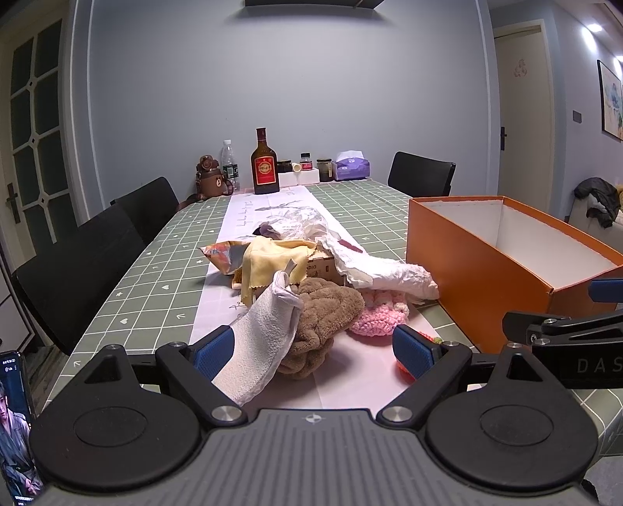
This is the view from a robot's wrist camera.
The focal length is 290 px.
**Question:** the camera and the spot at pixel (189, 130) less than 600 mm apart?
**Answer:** No

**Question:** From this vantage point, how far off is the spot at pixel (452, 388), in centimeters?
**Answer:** 7.6 cm

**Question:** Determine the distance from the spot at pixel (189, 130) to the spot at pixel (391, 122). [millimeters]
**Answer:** 910 mm

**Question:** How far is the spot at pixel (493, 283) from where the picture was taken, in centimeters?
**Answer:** 25.1 cm

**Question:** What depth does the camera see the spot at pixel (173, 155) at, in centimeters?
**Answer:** 108.8 cm

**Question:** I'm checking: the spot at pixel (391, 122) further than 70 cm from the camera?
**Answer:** Yes

